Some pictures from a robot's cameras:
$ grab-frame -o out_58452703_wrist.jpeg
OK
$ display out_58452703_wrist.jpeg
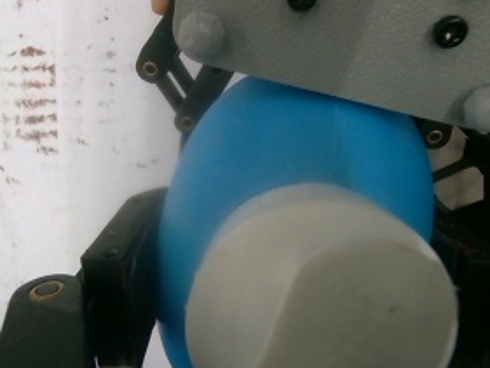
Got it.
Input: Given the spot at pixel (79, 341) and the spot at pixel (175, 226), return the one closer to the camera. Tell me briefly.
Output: The spot at pixel (79, 341), I think.
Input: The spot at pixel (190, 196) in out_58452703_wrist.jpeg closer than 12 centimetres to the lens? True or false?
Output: True.
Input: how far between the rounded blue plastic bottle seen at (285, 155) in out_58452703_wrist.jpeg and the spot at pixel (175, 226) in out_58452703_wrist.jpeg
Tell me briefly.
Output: Roughly 2.7 centimetres.
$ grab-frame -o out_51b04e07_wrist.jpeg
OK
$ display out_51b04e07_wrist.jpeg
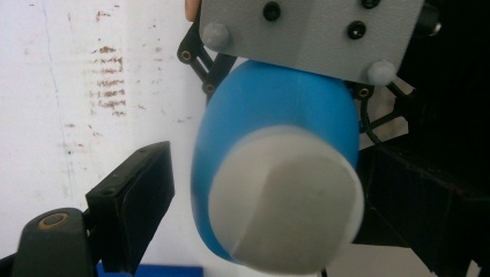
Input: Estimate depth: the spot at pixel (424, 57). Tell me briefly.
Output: About 35.8 centimetres from the camera.
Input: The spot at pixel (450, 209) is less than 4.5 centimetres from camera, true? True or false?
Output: False.
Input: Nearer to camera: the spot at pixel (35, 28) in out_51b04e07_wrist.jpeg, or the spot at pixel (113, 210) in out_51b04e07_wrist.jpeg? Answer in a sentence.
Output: It's the spot at pixel (113, 210) in out_51b04e07_wrist.jpeg.
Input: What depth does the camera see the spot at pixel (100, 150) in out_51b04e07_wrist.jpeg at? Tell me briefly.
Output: Estimated at 26.6 centimetres.
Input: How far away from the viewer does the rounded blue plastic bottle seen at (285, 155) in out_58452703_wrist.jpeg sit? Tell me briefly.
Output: 7.2 centimetres, roughly.
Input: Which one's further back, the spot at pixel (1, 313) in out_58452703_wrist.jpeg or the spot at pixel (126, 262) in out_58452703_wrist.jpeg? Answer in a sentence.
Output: My answer is the spot at pixel (1, 313) in out_58452703_wrist.jpeg.
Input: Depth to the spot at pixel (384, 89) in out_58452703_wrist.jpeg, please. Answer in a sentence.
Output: I'd say 7.0 centimetres.
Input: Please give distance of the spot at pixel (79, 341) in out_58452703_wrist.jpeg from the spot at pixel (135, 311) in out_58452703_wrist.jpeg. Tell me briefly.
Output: Somewhere around 1.8 centimetres.
